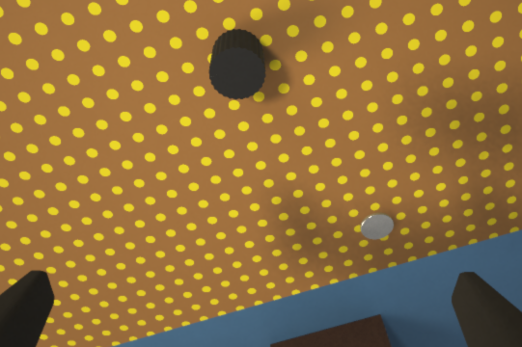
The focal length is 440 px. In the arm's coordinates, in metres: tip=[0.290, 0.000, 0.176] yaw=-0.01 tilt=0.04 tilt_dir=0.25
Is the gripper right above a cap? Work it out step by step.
Cap: at (237, 65)
Going straight down, the gripper lands at: (249, 78)
Error right in the picture ≈ -0.005 m
Error up in the picture ≈ 0.018 m
Picture right, in the arm's axes = (cos(yaw), sin(yaw)) = (cos(-0.01), sin(-0.01)) = (1.000, -0.010)
Picture up, in the arm's axes = (-sin(yaw), cos(yaw)) = (0.010, 1.000)
Move = error right * picture right + error up * picture up = -0.005 * (1.000, -0.010) + 0.018 * (0.010, 1.000) = (-0.005, 0.018) m
Target = tip + move = (0.290, 0.000) + (-0.005, 0.018) = (0.285, 0.018) m
Length of the move = sqrt((-0.005)^2 + 0.018^2) = 0.019 m
Lined up (within 0.02 m)? 0.019 < 0.02, so yes
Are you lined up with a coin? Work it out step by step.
Coin: at (376, 226)
Going straight down, the gripper lands at: (249, 78)
Error right in the picture ≈ 0.078 m
Error up in the picture ≈ -0.097 m
Picture right, in the arm's axes = (cos(yaw), sin(yaw)) = (cos(-0.01), sin(-0.01)) = (1.000, -0.010)
Picture up, in the arm's axes = (-sin(yaw), cos(yaw)) = (0.010, 1.000)
Move = error right * picture right + error up * picture up = 0.078 * (1.000, -0.010) + (-0.097) * (0.010, 1.000) = (0.077, -0.098) m
Target = tip + move = (0.290, 0.000) + (0.077, -0.098) = (0.367, -0.098) m
Length of the move = sqrt(0.077^2 + (-0.098)^2) = 0.125 m
Lined up (within 0.02 m)? 0.125 >= 0.02, so no
